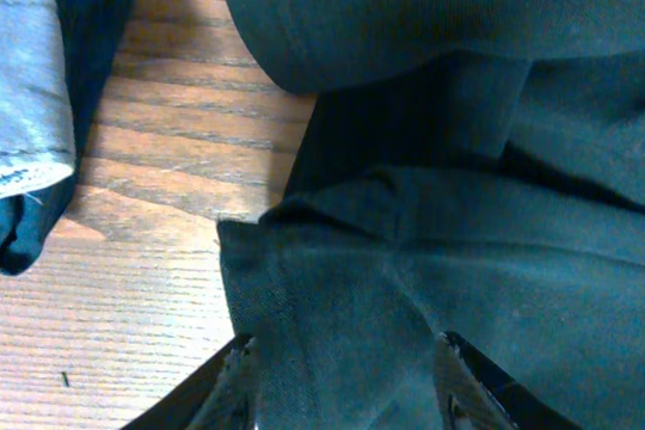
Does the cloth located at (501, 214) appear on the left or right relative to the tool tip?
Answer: right
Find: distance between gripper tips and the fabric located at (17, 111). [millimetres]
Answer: 87 millimetres
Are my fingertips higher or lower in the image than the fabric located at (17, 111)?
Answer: lower
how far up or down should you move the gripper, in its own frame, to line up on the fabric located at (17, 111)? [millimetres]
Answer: up 57 millimetres
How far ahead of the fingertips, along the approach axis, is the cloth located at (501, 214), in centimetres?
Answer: 5.8 centimetres
